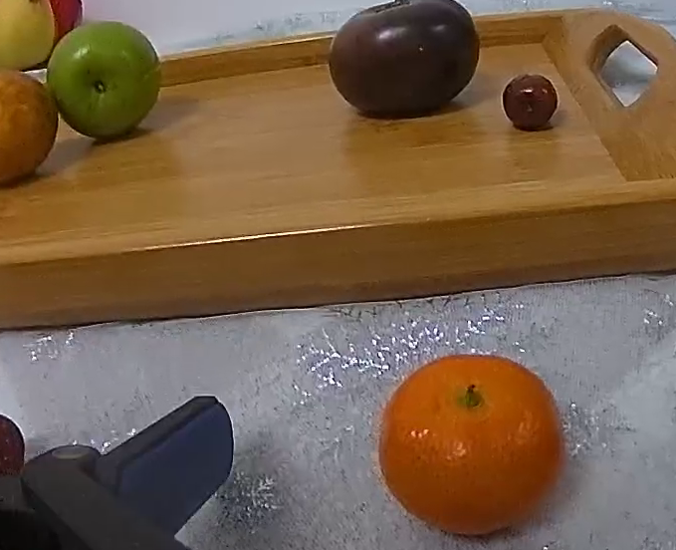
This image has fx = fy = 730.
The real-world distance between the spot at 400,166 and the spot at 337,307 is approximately 8.3 centimetres.
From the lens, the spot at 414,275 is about 20.2 centimetres away.
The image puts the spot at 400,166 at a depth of 27.3 centimetres.
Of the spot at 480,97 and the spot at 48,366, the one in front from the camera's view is the spot at 48,366.
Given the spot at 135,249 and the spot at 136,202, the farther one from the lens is the spot at 136,202.
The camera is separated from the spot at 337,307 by 21.0 centimetres.
